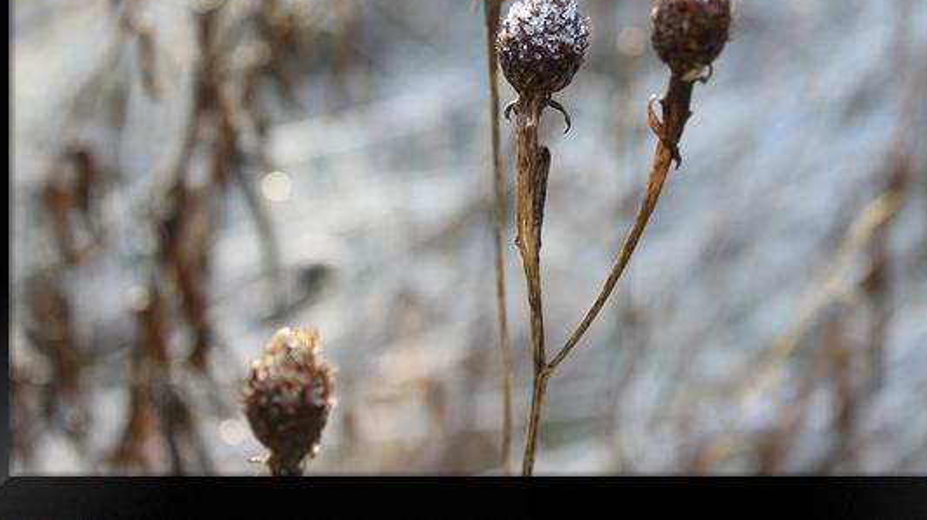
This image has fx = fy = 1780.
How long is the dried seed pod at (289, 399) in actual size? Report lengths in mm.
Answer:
23 millimetres.
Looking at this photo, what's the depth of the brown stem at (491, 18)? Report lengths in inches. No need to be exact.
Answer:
11 inches.
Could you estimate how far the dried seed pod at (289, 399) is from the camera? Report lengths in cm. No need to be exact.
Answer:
28 centimetres.
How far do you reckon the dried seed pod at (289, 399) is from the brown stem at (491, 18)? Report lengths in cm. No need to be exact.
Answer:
7 centimetres.
